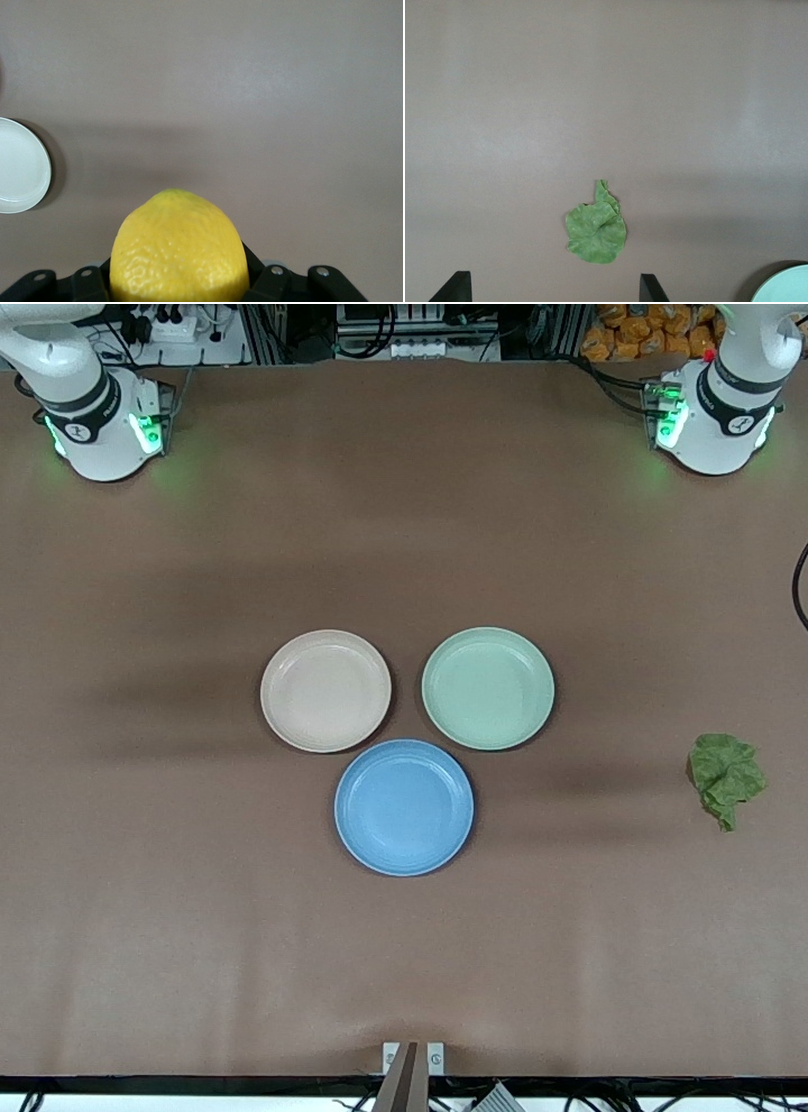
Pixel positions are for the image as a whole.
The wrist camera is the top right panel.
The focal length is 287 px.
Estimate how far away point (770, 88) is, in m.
0.454
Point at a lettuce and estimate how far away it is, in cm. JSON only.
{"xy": [595, 232], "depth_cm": 49.2}
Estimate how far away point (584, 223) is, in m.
0.494
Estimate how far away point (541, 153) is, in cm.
50.3
